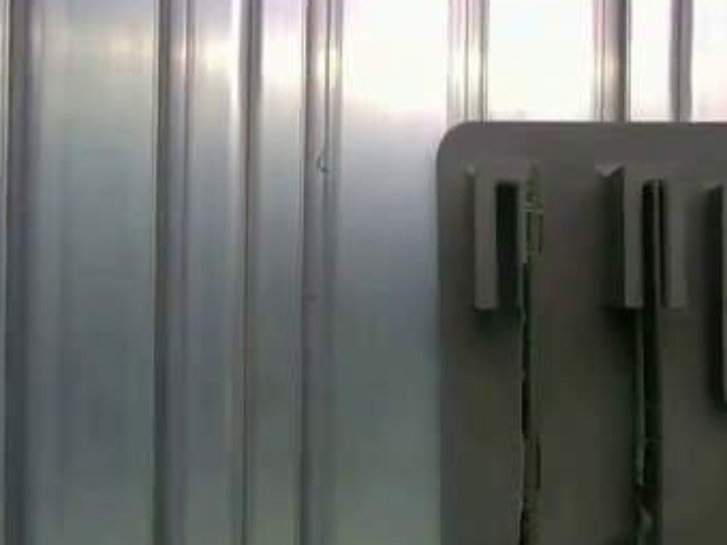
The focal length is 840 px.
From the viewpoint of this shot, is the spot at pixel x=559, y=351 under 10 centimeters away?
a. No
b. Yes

a.

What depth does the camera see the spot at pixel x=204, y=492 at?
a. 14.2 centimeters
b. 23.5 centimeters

b.

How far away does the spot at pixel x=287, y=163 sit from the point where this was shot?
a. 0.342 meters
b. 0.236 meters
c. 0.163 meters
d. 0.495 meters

b.

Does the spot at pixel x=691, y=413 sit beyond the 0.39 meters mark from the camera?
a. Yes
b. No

b.

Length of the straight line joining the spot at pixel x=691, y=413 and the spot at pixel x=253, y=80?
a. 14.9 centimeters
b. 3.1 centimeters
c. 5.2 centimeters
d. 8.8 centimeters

a.

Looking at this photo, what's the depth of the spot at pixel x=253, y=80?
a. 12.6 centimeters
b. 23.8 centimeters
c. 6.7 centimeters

b.

